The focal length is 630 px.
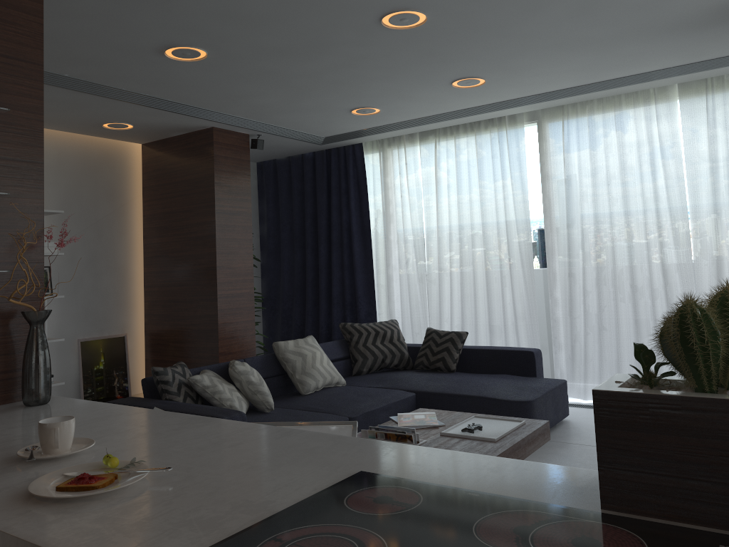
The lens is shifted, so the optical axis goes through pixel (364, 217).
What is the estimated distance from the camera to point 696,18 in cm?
362

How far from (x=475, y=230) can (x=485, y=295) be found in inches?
24.5

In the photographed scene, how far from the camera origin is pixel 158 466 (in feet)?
4.79

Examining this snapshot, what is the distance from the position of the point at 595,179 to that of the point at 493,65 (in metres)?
1.64

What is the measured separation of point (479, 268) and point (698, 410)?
5.02m

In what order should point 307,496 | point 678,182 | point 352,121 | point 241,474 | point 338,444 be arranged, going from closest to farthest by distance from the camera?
point 307,496
point 241,474
point 338,444
point 678,182
point 352,121

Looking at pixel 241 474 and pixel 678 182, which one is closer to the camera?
pixel 241 474

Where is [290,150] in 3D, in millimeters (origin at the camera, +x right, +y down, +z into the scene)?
(-814, -737, 6945)

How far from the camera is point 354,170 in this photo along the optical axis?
6.81 m

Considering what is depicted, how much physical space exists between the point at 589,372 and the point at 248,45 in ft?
12.5

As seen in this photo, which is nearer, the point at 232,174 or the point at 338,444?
the point at 338,444

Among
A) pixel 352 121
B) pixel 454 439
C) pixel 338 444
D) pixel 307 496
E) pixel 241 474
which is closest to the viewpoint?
pixel 307 496

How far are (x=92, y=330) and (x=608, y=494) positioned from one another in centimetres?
558

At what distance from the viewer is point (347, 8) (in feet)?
10.7

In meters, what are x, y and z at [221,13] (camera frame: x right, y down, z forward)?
(-0.74, -1.06, 3.25)

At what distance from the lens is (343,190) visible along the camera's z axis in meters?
6.84

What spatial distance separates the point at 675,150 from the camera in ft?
16.4

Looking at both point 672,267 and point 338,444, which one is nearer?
point 338,444

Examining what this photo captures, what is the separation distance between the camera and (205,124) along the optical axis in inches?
220

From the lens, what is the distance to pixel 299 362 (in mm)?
4624

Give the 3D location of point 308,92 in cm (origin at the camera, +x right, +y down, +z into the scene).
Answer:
(-42, -94, 476)

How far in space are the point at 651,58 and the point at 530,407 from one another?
8.21 ft

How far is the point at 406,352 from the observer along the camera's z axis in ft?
18.1
